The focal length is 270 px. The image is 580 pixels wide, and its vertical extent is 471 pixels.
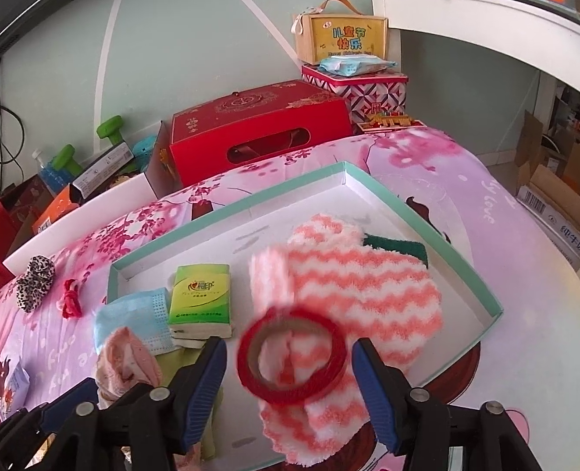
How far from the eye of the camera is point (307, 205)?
0.30m

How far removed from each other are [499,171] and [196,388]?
5.211 ft

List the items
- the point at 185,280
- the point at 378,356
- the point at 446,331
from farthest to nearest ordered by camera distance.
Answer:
the point at 185,280 > the point at 446,331 > the point at 378,356

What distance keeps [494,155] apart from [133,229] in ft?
5.13

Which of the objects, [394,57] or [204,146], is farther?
[394,57]

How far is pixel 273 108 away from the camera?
465 mm

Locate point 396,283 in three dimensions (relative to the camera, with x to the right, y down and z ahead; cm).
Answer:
(6.9, 2.9, 16.2)

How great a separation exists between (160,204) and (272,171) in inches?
6.78

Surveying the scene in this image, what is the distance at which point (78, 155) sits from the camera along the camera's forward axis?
55.5cm

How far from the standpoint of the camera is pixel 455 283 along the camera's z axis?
0.639 ft

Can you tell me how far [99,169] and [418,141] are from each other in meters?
0.56

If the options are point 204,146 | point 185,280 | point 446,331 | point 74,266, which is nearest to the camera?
point 446,331

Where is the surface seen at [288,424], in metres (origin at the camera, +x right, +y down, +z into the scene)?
(0.000, 0.101, 0.119)

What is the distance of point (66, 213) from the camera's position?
359mm

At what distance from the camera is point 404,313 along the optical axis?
149 millimetres

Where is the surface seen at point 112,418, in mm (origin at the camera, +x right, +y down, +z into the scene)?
(-57, 56, 57)

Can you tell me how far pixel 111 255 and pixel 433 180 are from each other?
17.09 inches

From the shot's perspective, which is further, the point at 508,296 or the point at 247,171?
the point at 247,171

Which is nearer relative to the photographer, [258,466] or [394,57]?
[258,466]

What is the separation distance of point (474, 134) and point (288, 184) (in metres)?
1.16

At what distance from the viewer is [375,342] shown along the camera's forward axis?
14.2cm

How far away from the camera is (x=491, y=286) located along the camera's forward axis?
19.3 centimetres

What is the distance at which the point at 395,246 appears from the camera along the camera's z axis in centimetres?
20.3
